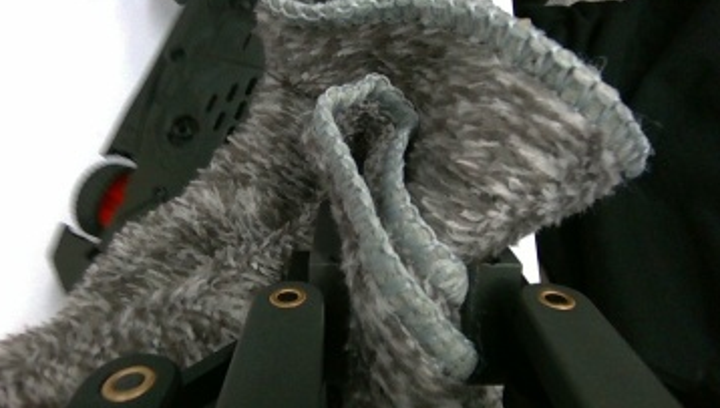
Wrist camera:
Input: depth of the grey sock at (373, 250)
Use mm.
Output: 75 mm.
Input: Which one is more in the foreground, point (184, 101) or point (453, 127)?
Output: Point (453, 127).
Input: What's the camera depth reading for point (385, 165), in mm?
Output: 86 mm.
Input: the depth at point (220, 111), in mm?
Output: 119 mm.
Input: how far away is the grey sock at (373, 250) from point (632, 246)
Use mm.
Output: 220 mm.
